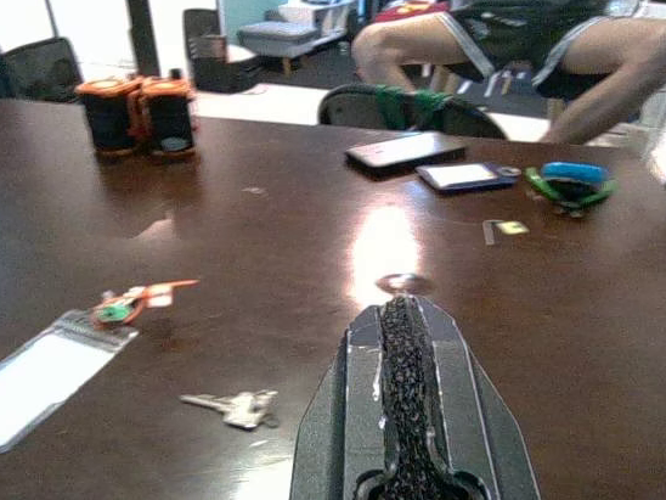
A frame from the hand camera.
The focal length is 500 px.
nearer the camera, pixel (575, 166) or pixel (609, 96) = pixel (575, 166)
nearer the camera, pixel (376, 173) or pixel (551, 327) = pixel (551, 327)
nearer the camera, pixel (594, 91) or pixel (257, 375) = pixel (257, 375)
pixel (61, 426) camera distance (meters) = 0.296
